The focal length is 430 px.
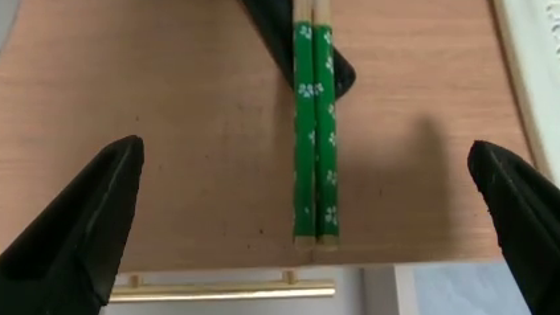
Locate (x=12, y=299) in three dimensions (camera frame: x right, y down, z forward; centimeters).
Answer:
(-4.2, 2.3, 6.8)

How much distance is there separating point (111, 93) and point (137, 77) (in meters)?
0.01

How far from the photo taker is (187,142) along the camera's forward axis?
0.532 feet

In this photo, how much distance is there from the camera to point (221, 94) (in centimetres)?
16.5

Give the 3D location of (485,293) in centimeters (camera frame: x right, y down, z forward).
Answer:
(44.2, 29.3, 92.8)

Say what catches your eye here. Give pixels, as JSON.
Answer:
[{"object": "chopsticks", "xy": [315, 123]}]

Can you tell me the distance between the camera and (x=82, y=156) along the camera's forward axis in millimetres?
161

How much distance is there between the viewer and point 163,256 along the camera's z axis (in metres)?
0.15

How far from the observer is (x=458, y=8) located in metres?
0.18

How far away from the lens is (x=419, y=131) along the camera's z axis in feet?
0.54

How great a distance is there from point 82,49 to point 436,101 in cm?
13.8

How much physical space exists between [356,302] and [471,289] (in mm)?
510

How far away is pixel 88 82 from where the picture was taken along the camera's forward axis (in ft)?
0.54

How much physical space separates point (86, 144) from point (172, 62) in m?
0.04

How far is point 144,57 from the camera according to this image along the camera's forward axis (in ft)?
0.55
